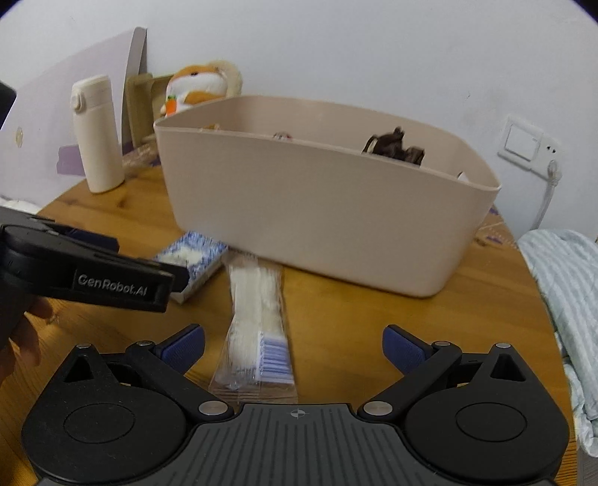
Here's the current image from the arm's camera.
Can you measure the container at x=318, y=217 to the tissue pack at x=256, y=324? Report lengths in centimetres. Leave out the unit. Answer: 9
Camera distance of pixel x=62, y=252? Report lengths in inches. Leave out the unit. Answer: 3
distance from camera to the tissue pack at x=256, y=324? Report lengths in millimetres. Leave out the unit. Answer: 181
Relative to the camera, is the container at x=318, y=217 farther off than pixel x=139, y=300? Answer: Yes.
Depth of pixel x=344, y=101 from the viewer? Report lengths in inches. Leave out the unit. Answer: 18
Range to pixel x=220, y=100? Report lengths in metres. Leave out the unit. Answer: 0.30
